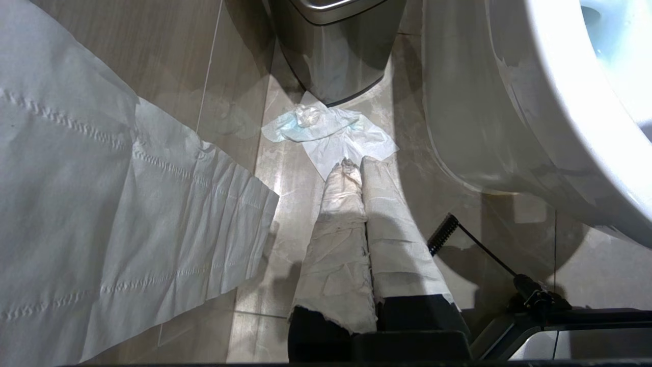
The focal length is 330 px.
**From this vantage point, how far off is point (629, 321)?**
~39.2 centimeters.

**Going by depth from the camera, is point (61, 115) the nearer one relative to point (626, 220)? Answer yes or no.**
Yes.

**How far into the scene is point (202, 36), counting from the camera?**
~39.9 centimeters.

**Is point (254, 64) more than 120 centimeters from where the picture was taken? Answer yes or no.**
No.

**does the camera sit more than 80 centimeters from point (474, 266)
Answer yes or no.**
No.

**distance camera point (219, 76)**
~46.0 centimeters.

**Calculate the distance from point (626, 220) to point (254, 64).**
~57.3 centimeters.

